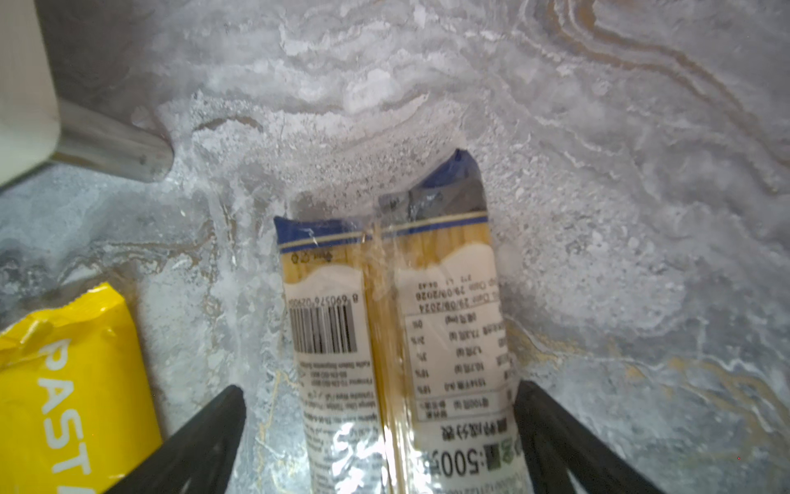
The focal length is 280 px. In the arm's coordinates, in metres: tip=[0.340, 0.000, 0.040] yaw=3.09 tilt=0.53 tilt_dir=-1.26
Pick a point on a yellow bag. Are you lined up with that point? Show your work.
Yellow bag: at (78, 417)
Where the gripper would land: (377, 386)
Error right in the picture ~ -0.142 m
Error up in the picture ~ -0.025 m
Picture right, in the arm's axes = (cos(yaw), sin(yaw)) = (cos(3.09), sin(3.09)) = (-0.999, 0.052)
Picture up, in the arm's axes = (-sin(yaw), cos(yaw)) = (-0.052, -0.999)
Move = error right * picture right + error up * picture up = -0.142 * (-0.999, 0.052) + (-0.025) * (-0.052, -0.999) = (0.143, 0.018) m
Target = tip + move = (0.340, 0.000) + (0.143, 0.018) = (0.483, 0.018) m
Distance to move = sqrt(0.143**2 + 0.018**2) = 0.144 m
Lined up (within 0.02 m)? 0.144 >= 0.02, so no
